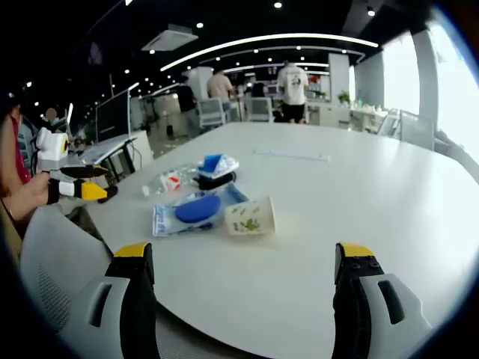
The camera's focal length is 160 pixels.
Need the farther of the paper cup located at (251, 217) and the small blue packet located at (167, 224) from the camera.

small blue packet

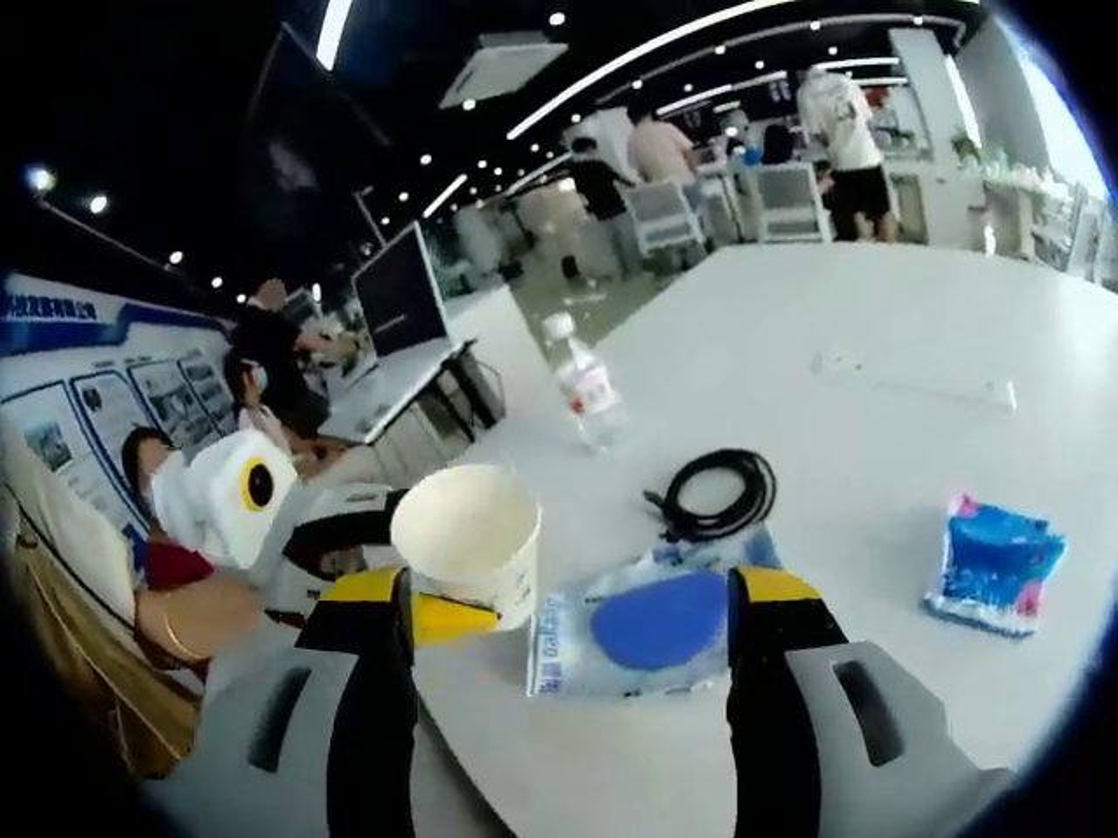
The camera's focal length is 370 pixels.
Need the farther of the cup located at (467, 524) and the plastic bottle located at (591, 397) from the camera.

plastic bottle

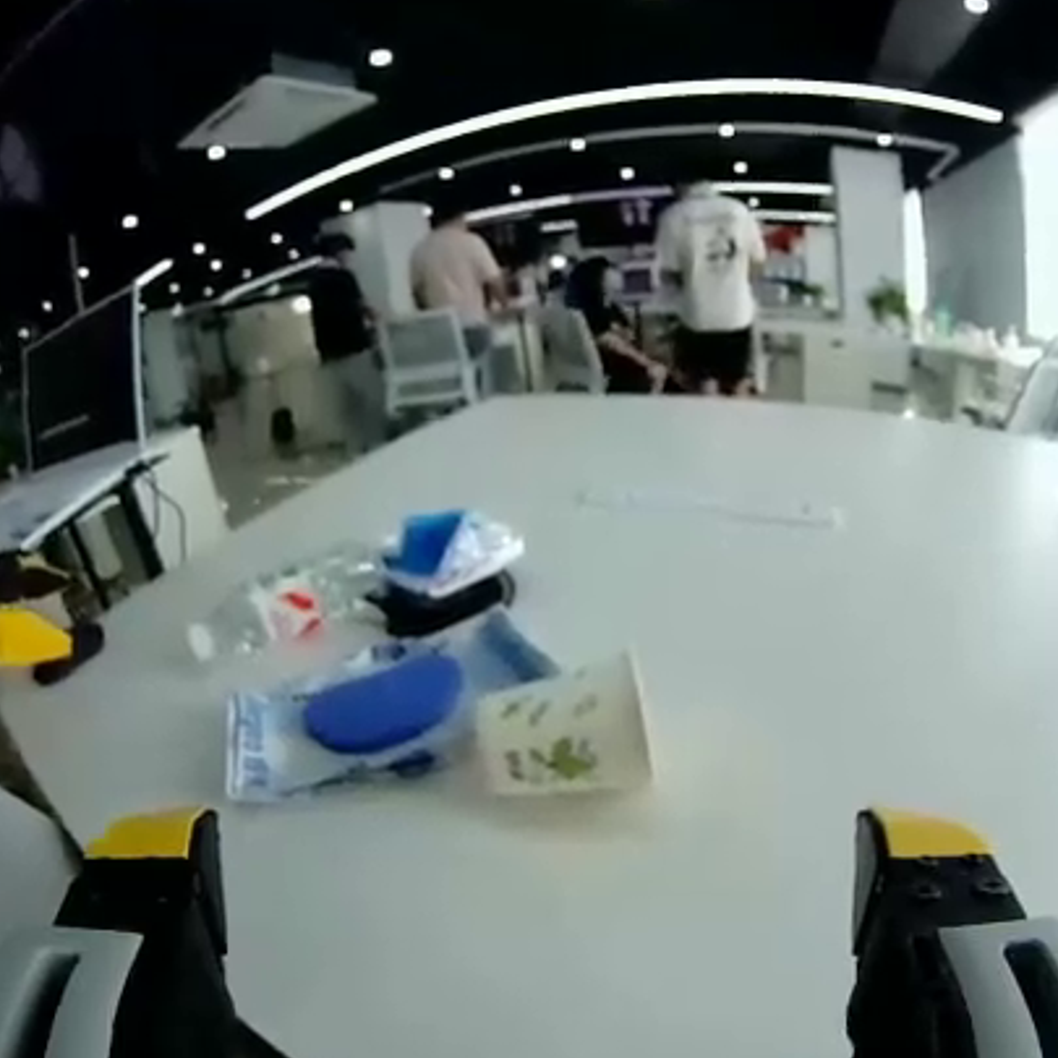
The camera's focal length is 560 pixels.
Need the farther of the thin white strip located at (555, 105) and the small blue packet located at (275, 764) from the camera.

thin white strip

